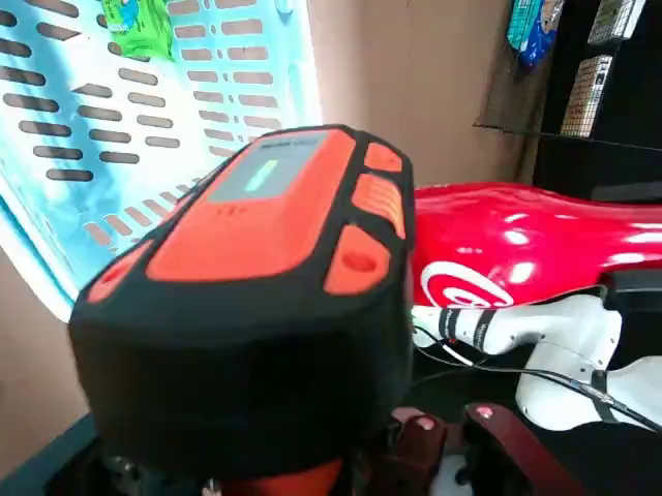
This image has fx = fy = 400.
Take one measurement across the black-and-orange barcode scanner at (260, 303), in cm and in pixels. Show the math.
Actual size ~ 5.5 cm
Edge pixels: (76, 303), (408, 303)
Apparent size = 408 - 76 = 332 px
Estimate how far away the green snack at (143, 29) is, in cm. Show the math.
Actual size ~ 5.2 cm
Edge pixels: (109, 29), (171, 29)
Apparent size = 171 - 109 = 62 px
Distance = focal length * actual size / apparent size = 400 * 5.2 / 62 = 33.5 cm
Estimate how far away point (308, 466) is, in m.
0.065
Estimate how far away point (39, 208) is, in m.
0.364
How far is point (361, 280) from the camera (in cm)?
6.4
